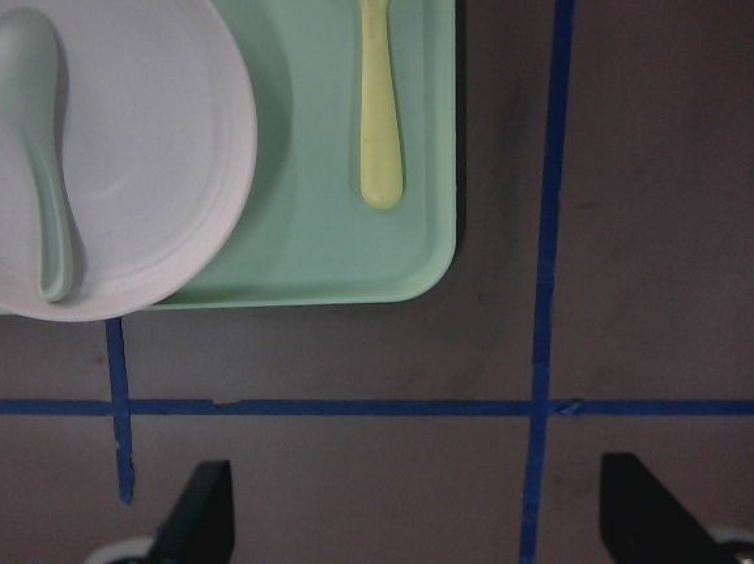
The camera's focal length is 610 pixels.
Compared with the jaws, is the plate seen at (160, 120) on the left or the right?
Left

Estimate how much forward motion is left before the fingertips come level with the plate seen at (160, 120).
16.4 cm

